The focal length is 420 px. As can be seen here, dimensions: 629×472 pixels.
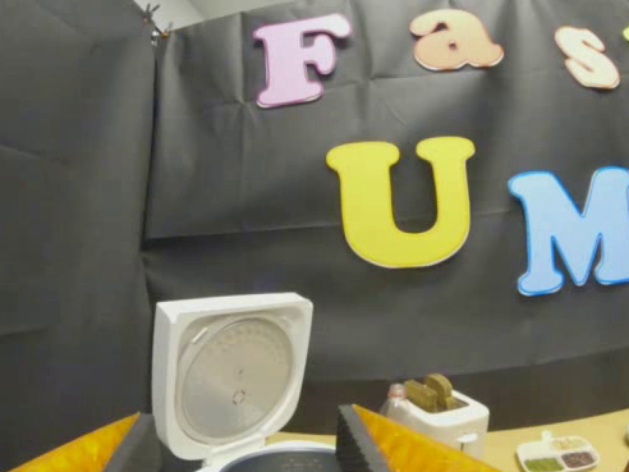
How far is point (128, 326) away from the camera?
954mm

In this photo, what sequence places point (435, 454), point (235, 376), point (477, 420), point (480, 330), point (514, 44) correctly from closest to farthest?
point (435, 454)
point (235, 376)
point (477, 420)
point (480, 330)
point (514, 44)

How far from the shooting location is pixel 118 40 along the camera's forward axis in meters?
0.977

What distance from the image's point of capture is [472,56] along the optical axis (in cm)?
97.2

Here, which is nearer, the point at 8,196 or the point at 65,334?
the point at 8,196

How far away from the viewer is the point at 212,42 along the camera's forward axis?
1160mm

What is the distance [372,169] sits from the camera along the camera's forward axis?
0.951 m

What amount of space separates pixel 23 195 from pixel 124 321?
1.507ft

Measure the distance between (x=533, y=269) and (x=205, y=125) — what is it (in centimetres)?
96.0

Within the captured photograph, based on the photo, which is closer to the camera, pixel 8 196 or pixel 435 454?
pixel 435 454

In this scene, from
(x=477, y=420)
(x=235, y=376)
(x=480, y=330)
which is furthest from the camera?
(x=480, y=330)

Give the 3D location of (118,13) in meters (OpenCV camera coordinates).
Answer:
(-0.568, -0.790, 0.974)

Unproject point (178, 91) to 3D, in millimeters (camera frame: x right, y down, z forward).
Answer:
(-405, -512, 1136)

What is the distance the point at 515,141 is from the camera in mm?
921

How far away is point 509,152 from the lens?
3.017ft

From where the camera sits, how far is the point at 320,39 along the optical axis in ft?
3.509

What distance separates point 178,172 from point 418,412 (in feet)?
2.930

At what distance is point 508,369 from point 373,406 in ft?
1.091

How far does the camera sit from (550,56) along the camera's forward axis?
3.064 ft

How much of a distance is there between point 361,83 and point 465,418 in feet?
3.000

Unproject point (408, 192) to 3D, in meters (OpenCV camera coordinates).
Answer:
(0.225, -0.115, 0.946)

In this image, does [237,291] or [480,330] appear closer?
[480,330]

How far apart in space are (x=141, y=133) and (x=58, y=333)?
0.697m
